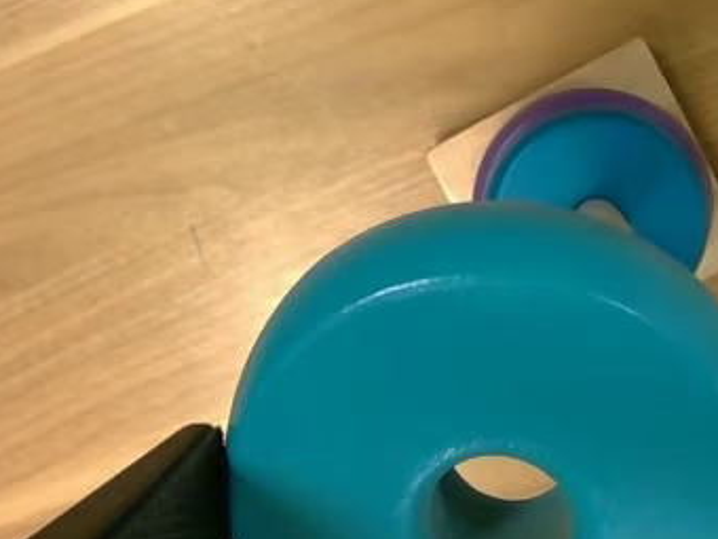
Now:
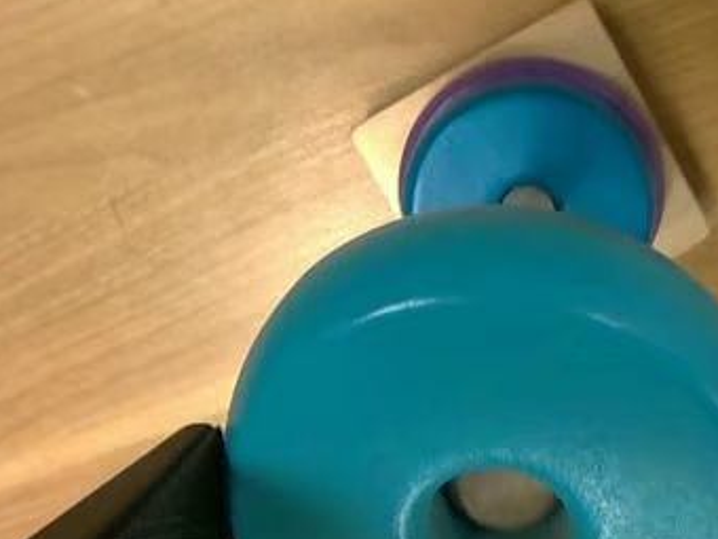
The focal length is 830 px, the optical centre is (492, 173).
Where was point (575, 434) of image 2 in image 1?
moved
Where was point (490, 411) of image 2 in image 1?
moved
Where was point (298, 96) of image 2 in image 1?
[370, 135]
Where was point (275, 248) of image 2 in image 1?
hidden
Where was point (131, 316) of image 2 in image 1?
[204, 336]
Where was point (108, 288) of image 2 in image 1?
[184, 309]
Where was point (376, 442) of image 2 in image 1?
moved
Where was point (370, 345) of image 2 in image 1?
moved
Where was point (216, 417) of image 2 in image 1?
hidden
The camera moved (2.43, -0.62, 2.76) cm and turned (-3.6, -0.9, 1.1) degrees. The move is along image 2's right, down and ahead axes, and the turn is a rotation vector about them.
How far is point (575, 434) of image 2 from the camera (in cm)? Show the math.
Match in image 1: it moved, so can't triangulate
Estimated depth ≈ 7.9 cm
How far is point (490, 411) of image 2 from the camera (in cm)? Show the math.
Match in image 1: it moved, so can't triangulate
Estimated depth ≈ 8.0 cm
